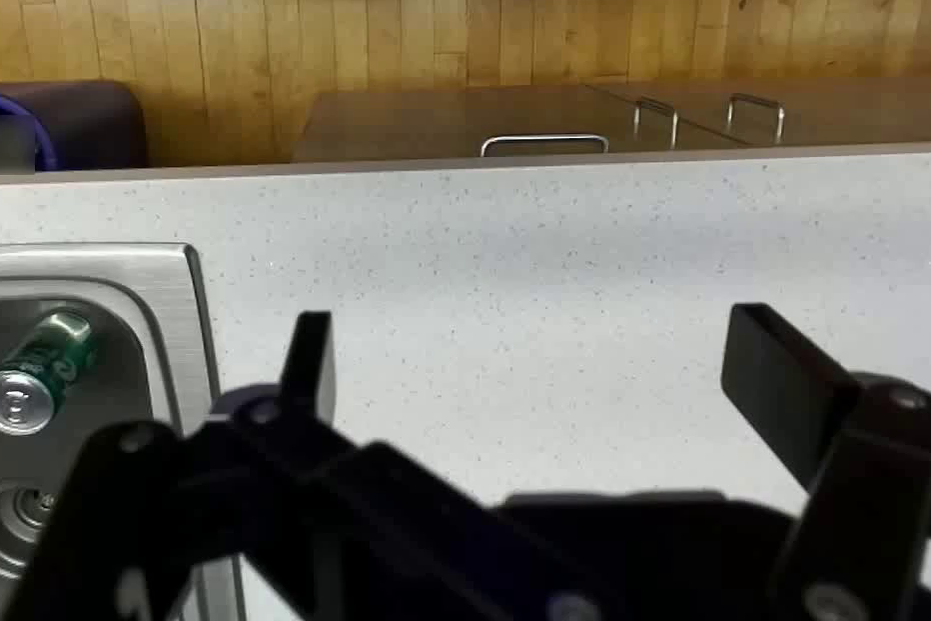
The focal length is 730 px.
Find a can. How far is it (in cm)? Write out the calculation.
Location: (50, 359)
Edges: (13, 349), (63, 395)
Size in pixels = √((63 - 13)² + (395 - 349)²) = 68 px
True size ≈ 5.0 cm
Distance from the camera = focal length × true size / size in pixels = 730 × 5.0 / 68 = 53.7 cm
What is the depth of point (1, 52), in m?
1.317
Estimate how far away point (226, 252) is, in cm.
49.1
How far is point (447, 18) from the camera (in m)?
1.300
